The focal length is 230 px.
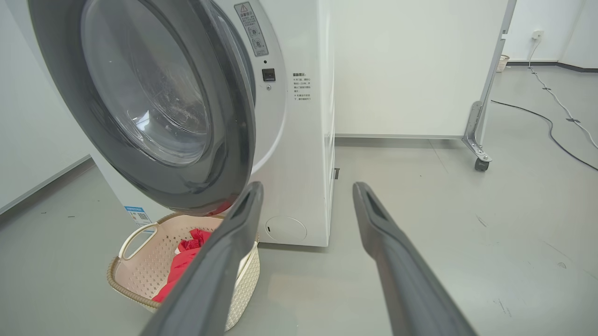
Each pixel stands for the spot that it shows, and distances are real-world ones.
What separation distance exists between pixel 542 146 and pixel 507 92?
0.92 m

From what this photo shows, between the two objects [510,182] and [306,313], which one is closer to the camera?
[306,313]

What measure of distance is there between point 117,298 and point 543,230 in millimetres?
1119

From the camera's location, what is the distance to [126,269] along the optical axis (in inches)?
18.37

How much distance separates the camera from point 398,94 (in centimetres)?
88.9

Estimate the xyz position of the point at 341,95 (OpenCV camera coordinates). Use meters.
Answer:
(0.177, -0.369, 0.933)

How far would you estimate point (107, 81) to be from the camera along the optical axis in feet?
1.45

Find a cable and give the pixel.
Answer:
(551,126)

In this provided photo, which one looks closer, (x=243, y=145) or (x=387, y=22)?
(x=243, y=145)

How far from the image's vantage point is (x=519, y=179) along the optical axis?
0.78 metres

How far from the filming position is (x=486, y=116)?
0.88 metres

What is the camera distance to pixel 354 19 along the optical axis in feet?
2.53

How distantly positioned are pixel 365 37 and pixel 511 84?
1.78 meters

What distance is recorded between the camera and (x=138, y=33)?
0.40 meters

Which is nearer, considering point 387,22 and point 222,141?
point 222,141

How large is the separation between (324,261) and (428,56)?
0.79m

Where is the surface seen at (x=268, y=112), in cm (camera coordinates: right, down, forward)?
(-5.5, -13.4, 41.7)

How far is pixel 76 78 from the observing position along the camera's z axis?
1.391 ft
